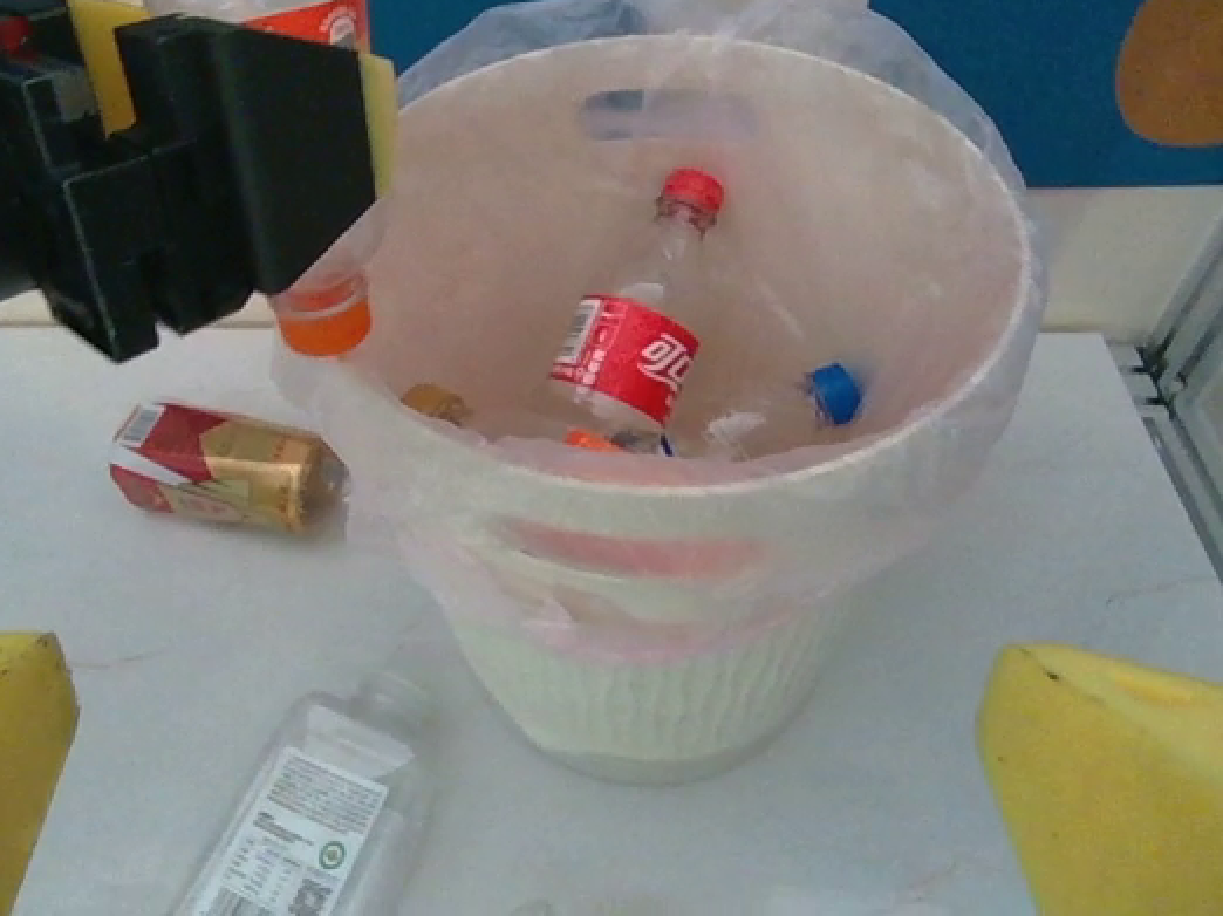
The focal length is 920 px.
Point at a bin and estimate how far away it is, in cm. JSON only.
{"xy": [750, 495], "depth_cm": 25.6}
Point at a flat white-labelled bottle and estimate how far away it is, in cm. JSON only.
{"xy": [305, 811], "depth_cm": 44.4}
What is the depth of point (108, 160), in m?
0.188
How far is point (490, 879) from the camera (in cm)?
46.1
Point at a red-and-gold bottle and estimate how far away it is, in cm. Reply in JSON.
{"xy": [223, 467], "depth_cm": 57.8}
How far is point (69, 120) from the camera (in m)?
0.177
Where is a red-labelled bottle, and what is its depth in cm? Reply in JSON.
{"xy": [622, 354], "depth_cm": 41.9}
